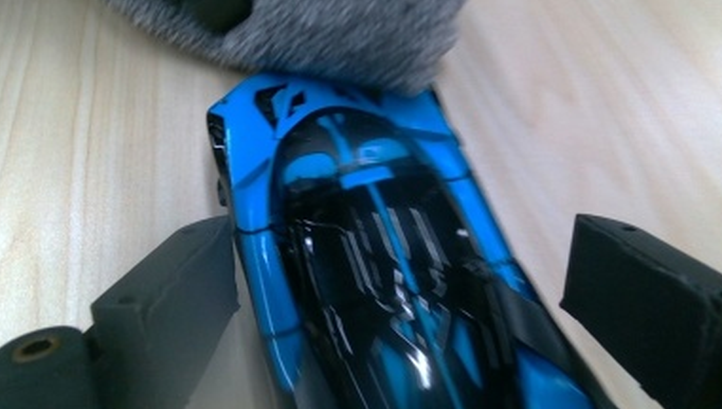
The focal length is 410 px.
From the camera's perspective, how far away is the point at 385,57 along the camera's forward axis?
0.118m

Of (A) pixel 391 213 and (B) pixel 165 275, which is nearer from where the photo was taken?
(B) pixel 165 275

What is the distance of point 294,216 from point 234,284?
0.021m

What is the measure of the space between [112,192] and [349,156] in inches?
3.04

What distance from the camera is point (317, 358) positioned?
0.085 metres

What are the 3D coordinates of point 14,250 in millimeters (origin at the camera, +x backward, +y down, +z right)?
(-117, 13, -99)

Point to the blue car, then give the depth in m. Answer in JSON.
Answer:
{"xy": [379, 269], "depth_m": 0.091}

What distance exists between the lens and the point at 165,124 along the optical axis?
5.58 inches

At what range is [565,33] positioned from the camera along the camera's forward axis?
0.581 ft

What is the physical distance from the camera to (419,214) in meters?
0.099

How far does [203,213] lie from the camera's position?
0.126 meters

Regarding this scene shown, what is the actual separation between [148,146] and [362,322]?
0.097 meters

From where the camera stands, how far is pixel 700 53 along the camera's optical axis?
0.176 metres

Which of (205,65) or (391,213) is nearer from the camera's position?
(391,213)

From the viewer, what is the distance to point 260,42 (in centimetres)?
12.8

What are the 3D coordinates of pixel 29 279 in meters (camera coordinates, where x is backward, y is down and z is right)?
(-0.113, 0.021, -0.092)

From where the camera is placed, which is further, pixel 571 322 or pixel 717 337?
pixel 571 322

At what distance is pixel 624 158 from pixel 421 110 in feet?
0.263

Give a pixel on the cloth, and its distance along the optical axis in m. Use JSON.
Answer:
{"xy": [342, 21], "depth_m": 0.114}
